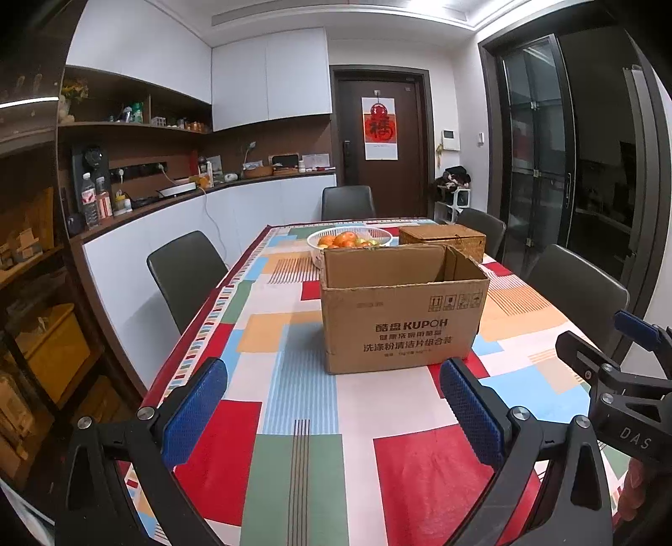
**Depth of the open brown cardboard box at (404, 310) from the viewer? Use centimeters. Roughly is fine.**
32 centimeters

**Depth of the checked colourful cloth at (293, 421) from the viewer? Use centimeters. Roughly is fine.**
30 centimeters

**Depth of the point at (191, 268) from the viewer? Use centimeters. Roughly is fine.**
89 centimeters

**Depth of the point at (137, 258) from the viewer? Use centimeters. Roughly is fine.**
88 centimeters

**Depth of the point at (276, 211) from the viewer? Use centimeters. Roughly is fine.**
207 centimeters

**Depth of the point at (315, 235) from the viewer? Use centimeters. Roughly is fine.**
82 centimeters

